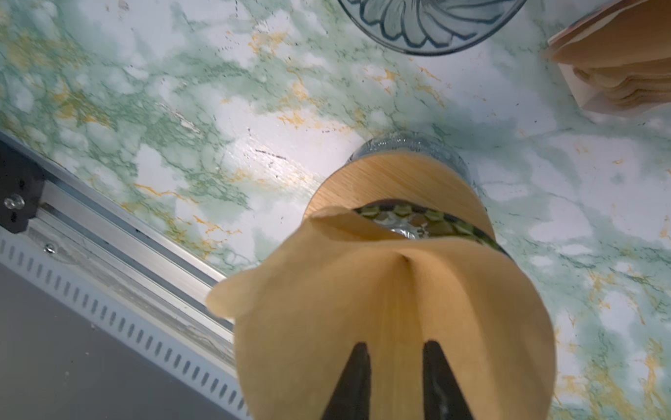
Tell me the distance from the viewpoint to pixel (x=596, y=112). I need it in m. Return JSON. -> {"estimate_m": 0.199}
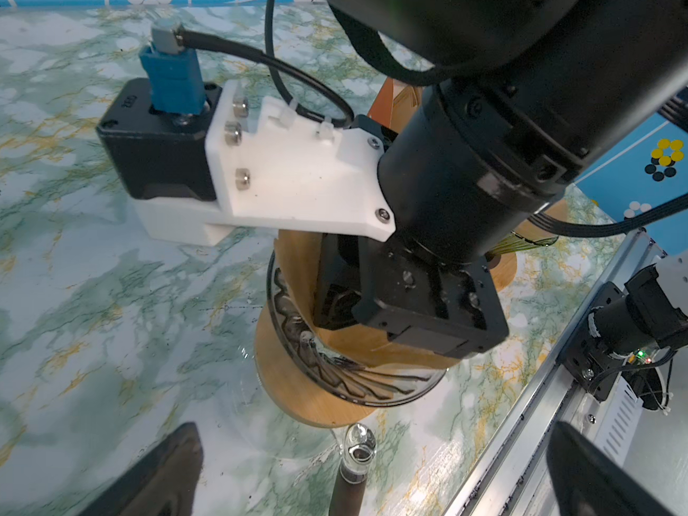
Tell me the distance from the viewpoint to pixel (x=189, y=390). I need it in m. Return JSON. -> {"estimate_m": 0.316}
